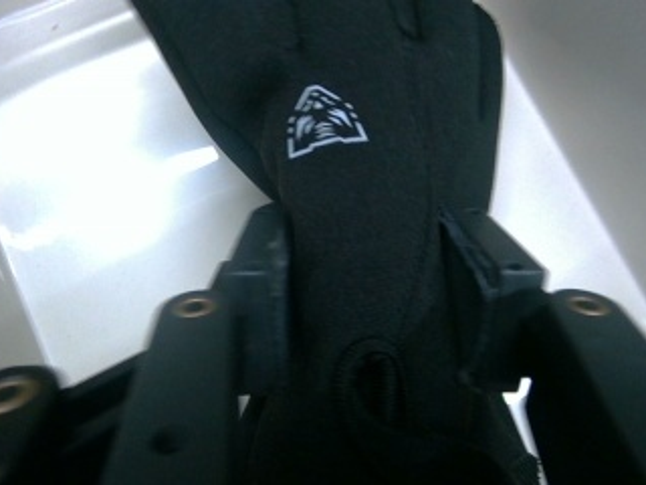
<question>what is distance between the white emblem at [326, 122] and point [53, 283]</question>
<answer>9.7 centimetres</answer>
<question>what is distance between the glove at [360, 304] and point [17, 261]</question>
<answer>11.0 centimetres</answer>
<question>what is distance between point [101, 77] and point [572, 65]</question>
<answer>15.0 centimetres</answer>
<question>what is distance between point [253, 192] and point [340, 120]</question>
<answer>5.1 centimetres</answer>
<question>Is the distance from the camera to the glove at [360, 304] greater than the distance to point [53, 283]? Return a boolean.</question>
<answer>False</answer>
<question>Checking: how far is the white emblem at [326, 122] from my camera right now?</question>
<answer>9.5 centimetres</answer>
